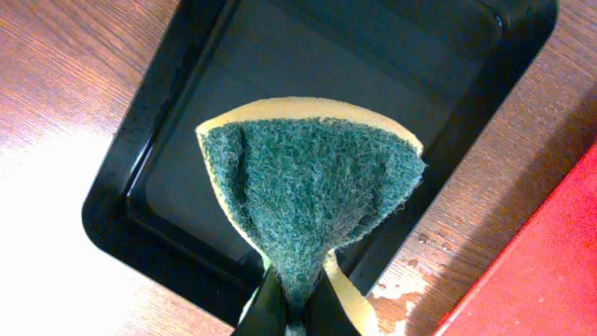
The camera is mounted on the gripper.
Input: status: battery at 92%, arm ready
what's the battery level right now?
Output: 92%
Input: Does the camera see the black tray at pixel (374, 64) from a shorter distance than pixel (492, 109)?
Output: no
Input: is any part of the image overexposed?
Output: yes, the lower left
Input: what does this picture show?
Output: it shows a gripper holding a pinched green and yellow sponge over a black tray on a wood-look surface.
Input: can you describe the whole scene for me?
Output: a dark gripper is pinching a green and yellow sponge, which fans out above a black tray. the tray sits on a brown wood-look surface, with something flat and red along the right side. there's a bright glare at the lower left.
